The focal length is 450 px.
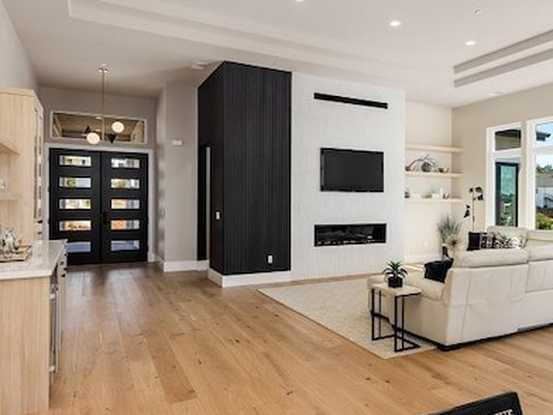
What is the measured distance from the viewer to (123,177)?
31.6ft

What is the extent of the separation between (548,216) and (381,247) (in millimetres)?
3253

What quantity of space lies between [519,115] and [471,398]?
6872 millimetres

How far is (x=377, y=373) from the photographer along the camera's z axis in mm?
3472

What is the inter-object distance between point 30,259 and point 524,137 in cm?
812

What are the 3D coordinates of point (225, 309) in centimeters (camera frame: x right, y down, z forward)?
(-59, 122, 558)

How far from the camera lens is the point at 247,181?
23.2ft

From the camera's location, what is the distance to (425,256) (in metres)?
9.52

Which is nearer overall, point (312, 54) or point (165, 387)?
point (165, 387)

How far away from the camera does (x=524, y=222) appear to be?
27.0 feet

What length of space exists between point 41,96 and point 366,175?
20.5 ft

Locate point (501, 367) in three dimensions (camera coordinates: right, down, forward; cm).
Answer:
(181, 129, 346)

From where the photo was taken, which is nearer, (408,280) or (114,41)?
(408,280)

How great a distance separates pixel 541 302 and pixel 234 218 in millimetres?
4335

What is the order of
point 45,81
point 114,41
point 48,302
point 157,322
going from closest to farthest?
1. point 48,302
2. point 157,322
3. point 114,41
4. point 45,81

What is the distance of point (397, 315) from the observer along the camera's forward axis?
425cm

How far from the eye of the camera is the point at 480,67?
23.4ft

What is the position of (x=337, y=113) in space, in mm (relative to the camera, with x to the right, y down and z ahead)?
(1083, -1638, 7691)

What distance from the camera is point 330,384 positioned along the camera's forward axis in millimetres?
3329

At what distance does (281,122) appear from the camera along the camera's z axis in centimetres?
728

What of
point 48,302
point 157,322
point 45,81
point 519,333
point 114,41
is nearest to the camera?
point 48,302

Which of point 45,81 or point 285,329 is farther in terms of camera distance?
point 45,81

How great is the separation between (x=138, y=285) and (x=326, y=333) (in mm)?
3654
